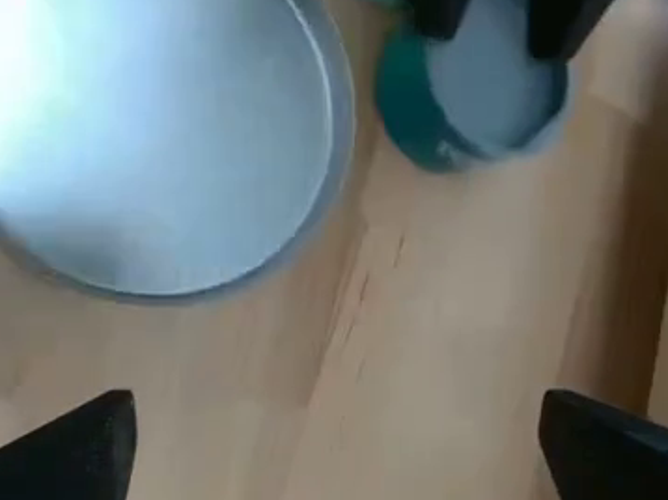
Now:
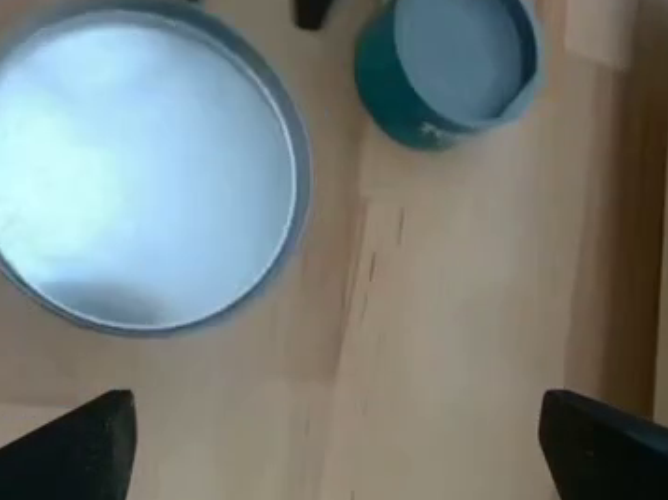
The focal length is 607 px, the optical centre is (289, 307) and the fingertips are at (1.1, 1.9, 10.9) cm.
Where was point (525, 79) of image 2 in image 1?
[551, 113]
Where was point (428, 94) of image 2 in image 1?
[450, 110]
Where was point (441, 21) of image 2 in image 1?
[473, 37]
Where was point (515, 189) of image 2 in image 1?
[523, 227]
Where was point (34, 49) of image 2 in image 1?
out of view
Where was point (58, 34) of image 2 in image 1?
out of view
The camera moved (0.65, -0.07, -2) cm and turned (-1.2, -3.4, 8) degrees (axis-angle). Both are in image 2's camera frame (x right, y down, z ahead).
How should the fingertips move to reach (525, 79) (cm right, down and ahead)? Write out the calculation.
Same point in image 1: (551, 113)
Lens distortion: small
Corrected for the turn = (551, 113) rotated by (1.2, 3.4, -8) degrees = (565, 55)
Disparity in x = 565 - 525 = 40 px
Pixels from centre = 565 - 289 = 276 px
Depth = (focal length * move right - pixels from centre * move ahead) / disparity = (607 * 0.65 - 276 * (-2)) / 40 = (394.55 - (-552)) / 40 = 946.55 / 40 = 23.7 cm
Right of the camera = (x - centre x) * depth / focal length = (525 - 289) * 23.7 / 607 = 9.2 cm
Down from the camera = (y - centre y) * depth / focal length = (79 - 307) * 23.7 / 607 = -8.9 cm
From the fingertips = (right, down, depth) - fingertips = (9.2, -8.9, 23.7) - (1.1, 1.9, 10.9) = (8.1, -10.8, 12.8) cm
Would the fingertips close on that exact spot? no
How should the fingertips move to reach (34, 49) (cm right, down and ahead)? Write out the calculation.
Same point in image 1: out of view, so can't triangulate
Depth by eye: about 11.7 cm
Right of the camera = (x - centre x) * depth / focal length = (34 - 289) * 11.7 / 607 = -4.9 cm
Down from the camera = (y - centre y) * depth / focal length = (49 - 307) * 11.7 / 607 = -5.0 cm
From the fingertips = (right, down, depth) - fingertips = (-4.9, -5.0, 11.7) - (1.1, 1.9, 10.9) = (-6.0, -6.9, 0.8) cm
Would the fingertips close on that exact spot? no
